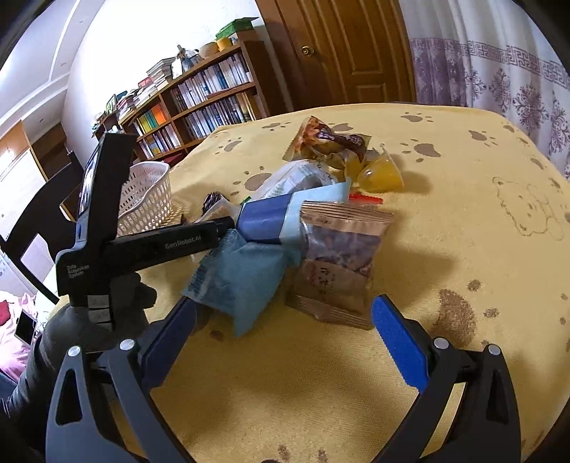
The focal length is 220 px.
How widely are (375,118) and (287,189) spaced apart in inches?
11.07

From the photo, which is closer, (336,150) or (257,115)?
(336,150)

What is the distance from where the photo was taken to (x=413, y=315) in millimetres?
122

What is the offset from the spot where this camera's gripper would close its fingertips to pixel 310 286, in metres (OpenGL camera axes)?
(0.017, 0.002, -0.013)

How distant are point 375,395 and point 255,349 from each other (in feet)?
0.29

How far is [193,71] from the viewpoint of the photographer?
1029 mm

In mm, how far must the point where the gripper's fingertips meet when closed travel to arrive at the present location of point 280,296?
41

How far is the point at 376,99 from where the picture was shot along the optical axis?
1031 mm

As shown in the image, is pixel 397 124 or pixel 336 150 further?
pixel 397 124

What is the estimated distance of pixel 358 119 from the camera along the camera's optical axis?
1.207ft

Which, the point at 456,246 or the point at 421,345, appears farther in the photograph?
the point at 456,246

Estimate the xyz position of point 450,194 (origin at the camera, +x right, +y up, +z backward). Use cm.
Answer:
(17.6, 4.2, -17.9)

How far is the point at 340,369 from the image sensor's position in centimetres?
11.6

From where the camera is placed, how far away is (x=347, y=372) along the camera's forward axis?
0.370ft

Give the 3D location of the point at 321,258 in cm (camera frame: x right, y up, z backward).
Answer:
(2.4, -1.5, -13.7)

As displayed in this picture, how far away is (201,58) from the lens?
0.99 metres

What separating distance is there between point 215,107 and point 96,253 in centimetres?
150.9

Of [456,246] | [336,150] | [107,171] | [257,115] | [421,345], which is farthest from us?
[257,115]

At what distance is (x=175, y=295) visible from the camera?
0.20 meters

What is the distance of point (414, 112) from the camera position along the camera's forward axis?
13.35 inches

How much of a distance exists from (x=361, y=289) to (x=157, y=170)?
13.30 inches

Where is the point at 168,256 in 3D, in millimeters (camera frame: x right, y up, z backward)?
(-78, -15, -134)

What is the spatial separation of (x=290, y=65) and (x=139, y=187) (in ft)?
4.03

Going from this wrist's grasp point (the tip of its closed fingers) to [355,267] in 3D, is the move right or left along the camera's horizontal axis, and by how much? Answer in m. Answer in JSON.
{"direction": "right", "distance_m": 0.042}

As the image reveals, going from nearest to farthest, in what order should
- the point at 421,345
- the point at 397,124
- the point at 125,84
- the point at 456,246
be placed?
the point at 421,345
the point at 456,246
the point at 397,124
the point at 125,84

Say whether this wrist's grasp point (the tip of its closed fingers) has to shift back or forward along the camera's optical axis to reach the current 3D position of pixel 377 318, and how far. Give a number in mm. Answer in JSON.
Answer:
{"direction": "back", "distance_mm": 29}

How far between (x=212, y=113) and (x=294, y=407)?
5.335 feet
